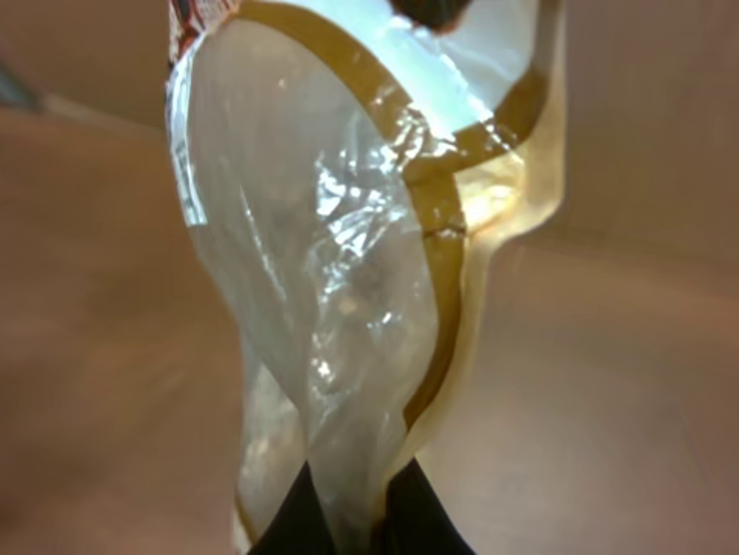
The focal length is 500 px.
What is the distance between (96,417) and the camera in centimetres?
45.3

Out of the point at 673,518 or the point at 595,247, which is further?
the point at 595,247

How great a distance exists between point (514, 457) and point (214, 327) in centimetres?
30.3

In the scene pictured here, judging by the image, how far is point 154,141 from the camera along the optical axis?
63.1 cm

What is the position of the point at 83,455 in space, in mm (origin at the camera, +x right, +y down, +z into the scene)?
(-249, 155, 436)

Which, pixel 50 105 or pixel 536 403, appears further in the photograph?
pixel 50 105

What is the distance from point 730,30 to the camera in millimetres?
301

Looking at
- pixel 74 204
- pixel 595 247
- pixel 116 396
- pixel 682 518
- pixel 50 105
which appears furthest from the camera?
pixel 50 105

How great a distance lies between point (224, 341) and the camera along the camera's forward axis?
19.17 inches

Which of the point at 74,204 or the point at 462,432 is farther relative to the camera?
the point at 74,204

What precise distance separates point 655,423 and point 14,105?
85.5 centimetres

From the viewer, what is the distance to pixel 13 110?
67.6 centimetres

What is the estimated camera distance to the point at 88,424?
45.0 centimetres

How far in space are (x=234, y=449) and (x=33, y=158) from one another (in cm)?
46.7

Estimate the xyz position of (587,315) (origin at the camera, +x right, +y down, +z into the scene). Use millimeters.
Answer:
(213, 37, 484)

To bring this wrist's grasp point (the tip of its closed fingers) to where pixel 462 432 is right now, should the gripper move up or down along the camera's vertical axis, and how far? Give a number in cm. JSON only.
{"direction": "down", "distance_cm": 10.0}

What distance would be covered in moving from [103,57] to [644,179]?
1.875 feet

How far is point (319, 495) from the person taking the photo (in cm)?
6.9

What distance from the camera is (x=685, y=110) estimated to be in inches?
13.89

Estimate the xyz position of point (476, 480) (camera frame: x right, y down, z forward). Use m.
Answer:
(0.089, 0.168, 0.412)

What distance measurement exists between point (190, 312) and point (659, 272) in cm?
47.8

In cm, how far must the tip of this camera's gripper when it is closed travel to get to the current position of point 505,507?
35.8

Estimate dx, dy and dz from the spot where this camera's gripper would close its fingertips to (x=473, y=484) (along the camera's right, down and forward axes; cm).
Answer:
(8.5, 13.6, 31.5)

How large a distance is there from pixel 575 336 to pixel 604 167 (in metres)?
0.159

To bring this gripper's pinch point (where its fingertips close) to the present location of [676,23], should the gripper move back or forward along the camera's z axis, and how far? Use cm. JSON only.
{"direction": "forward", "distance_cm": 21.4}

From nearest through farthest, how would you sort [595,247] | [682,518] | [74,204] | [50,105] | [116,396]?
[682,518] → [116,396] → [595,247] → [74,204] → [50,105]

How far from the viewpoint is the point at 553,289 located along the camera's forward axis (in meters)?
0.500
